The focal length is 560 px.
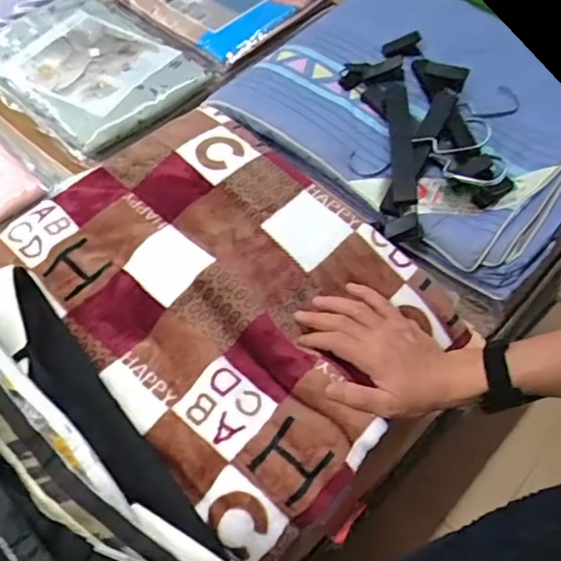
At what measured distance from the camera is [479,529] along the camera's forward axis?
0.551 m

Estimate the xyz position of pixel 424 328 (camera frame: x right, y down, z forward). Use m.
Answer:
(0.161, 0.054, 0.626)

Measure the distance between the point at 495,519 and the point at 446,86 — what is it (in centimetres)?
59.9

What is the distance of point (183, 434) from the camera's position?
527 mm

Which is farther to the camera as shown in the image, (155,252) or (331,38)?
(331,38)

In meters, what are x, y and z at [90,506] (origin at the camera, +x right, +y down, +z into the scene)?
(-0.145, 0.172, 0.426)

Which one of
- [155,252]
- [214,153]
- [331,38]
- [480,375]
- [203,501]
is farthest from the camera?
[331,38]

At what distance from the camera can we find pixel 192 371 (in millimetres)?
565

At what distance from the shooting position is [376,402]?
0.557 m

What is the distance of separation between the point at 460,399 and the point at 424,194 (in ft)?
0.999

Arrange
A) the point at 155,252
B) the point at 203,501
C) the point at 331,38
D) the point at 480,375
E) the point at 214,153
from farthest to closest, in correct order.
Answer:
1. the point at 331,38
2. the point at 214,153
3. the point at 155,252
4. the point at 480,375
5. the point at 203,501

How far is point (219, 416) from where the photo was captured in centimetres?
53.6

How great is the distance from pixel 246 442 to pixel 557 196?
54.8cm

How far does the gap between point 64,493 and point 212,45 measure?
89.3cm

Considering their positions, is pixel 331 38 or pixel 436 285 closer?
pixel 436 285

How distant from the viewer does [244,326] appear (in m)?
0.582

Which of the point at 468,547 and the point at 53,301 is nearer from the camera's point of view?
the point at 468,547

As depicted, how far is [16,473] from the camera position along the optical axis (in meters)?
0.428

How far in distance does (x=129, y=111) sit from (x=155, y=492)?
0.657 meters

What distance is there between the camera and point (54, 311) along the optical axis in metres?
0.604

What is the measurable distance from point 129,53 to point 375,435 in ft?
2.702

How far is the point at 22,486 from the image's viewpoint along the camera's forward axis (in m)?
0.415

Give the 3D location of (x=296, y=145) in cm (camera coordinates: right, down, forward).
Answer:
(2.3, -19.2, 79.8)
